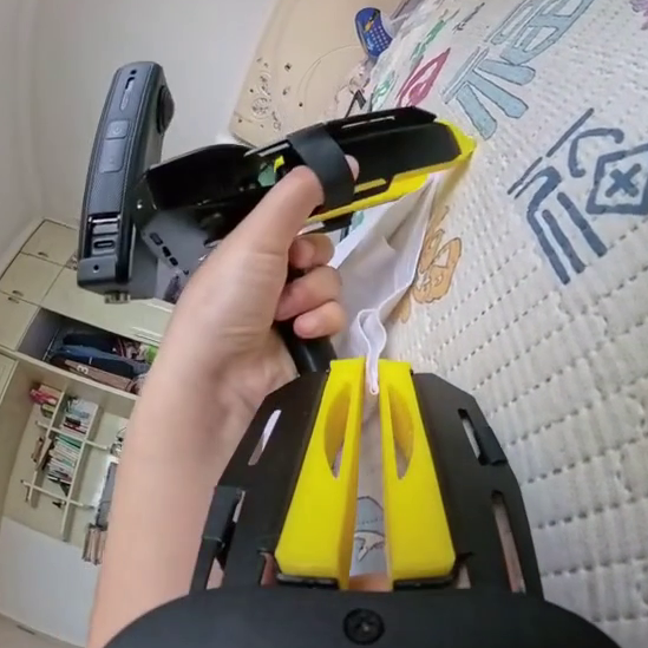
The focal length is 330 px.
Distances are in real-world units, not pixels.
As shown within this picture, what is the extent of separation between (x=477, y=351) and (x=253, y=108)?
314.3 centimetres

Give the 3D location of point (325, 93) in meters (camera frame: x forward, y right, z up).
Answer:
(2.354, -0.041, 1.848)

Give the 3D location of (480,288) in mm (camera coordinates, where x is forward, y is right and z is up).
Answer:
(209, 106, 26)

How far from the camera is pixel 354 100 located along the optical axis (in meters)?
1.811

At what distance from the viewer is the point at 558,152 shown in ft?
0.564

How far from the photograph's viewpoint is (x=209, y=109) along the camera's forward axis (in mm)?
2670

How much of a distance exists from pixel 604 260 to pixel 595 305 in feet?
0.080

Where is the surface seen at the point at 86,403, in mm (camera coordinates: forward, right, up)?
(3493, -2970, -861)

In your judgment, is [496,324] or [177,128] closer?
[496,324]

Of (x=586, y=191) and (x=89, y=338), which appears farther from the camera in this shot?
(x=89, y=338)

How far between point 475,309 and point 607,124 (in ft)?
0.500

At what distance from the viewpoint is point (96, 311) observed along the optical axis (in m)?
3.486

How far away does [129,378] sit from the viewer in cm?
341.6

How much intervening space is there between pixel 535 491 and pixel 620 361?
0.070 m

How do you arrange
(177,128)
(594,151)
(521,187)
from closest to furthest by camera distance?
(594,151), (521,187), (177,128)

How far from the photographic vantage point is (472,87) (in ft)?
1.086

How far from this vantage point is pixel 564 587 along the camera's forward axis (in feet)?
0.266

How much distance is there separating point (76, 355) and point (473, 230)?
4302 mm

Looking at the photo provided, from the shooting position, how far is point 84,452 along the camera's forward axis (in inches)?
127.36

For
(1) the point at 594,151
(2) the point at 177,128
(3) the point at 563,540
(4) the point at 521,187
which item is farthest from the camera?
(2) the point at 177,128

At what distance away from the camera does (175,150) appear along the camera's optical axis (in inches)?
118.27

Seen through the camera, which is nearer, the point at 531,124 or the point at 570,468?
the point at 570,468

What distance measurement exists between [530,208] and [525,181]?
28mm
